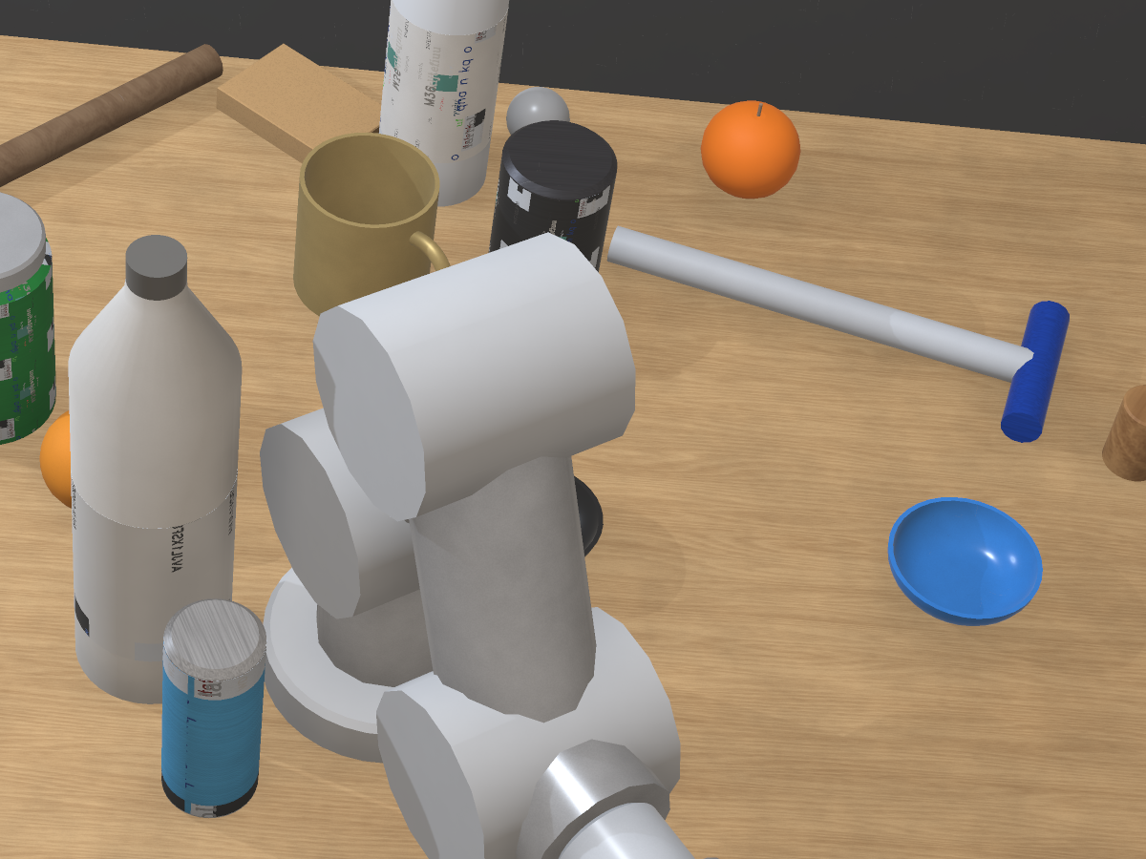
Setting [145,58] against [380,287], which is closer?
[380,287]

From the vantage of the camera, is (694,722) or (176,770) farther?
(694,722)

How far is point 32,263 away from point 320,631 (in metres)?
0.270

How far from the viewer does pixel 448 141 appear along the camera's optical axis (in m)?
1.761

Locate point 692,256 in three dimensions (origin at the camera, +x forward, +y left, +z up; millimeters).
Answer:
(1765, -80, 115)

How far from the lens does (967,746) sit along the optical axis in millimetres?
1552

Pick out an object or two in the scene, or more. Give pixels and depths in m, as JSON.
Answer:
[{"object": "bottle", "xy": [150, 468], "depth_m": 1.352}, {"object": "hammer", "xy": [873, 322], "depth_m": 1.750}]

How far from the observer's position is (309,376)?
168.5cm

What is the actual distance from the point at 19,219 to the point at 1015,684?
648 millimetres

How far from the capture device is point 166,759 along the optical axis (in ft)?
4.697

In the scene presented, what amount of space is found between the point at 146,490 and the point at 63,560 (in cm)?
21.8

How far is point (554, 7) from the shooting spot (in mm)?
2107

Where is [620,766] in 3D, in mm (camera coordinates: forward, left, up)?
(1332, -24, -169)

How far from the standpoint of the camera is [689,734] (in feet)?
5.031

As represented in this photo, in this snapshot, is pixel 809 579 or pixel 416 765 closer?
pixel 416 765

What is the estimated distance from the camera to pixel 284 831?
1456 mm

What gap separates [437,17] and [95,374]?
0.450m

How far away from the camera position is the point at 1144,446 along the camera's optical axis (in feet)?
5.530
